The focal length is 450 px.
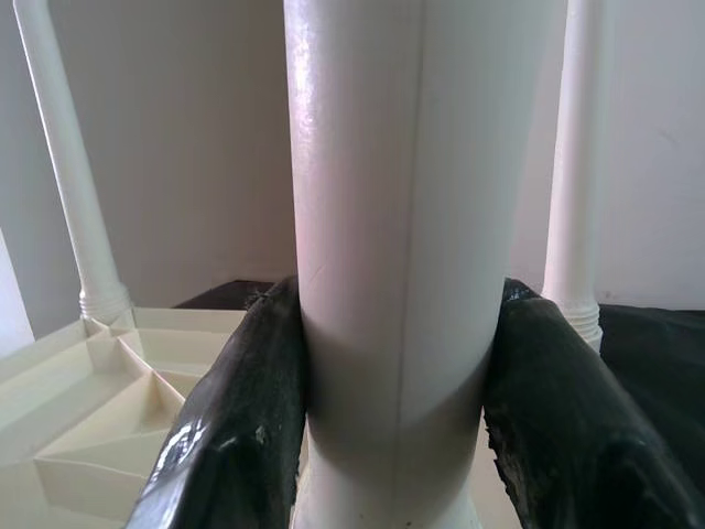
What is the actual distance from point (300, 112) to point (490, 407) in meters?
0.05

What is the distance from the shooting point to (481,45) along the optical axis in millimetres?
56

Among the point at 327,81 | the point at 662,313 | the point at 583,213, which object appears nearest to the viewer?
the point at 327,81

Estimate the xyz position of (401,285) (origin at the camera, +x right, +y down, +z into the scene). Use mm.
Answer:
(7, 4, 64)

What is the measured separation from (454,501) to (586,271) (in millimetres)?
303

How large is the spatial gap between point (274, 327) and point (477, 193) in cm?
3.8

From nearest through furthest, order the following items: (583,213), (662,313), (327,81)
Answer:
1. (327,81)
2. (583,213)
3. (662,313)

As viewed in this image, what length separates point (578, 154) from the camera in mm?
321

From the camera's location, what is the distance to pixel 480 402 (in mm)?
78

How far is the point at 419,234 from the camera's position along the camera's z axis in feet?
0.20

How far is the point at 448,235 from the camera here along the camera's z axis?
0.06m

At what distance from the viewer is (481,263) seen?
66 millimetres

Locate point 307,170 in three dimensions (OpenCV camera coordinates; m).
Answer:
(-0.007, -0.013, 0.067)

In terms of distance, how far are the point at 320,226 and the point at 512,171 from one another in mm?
29

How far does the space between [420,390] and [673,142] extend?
511 mm

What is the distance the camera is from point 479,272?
0.07 metres

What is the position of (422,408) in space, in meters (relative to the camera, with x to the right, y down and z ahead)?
(0.011, 0.024, 0.071)

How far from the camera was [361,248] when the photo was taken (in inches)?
2.51

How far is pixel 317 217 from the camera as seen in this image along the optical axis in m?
0.07

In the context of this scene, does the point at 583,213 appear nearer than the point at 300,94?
No

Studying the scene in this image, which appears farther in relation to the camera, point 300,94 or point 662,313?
point 662,313

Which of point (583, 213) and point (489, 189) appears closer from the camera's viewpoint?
point (489, 189)

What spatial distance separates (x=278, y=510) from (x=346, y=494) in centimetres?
2.3
